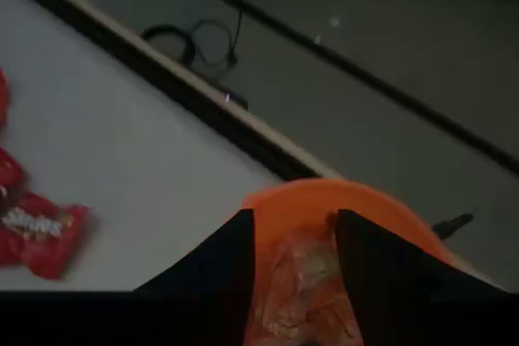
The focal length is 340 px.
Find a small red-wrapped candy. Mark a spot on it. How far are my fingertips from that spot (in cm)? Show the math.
Where the fingertips would meet: at (299, 223), depth ≈ 10.9 cm
Small red-wrapped candy: at (34, 236), depth ≈ 27.1 cm
Forward = object depth - fingertip depth = 27.1 - 10.9 = 16.2 cm
Right of the fingertips ≈ -19.9 cm
Down from the fingertips ≈ 3.9 cm
Straight-line distance = sqrt(forward^2 + right^2 + down^2) = sqrt(16.2^2 + (-19.9)^2 + 3.9^2) = 26.0 cm
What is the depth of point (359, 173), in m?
1.315
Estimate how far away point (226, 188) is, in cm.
32.8
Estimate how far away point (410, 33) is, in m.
1.718
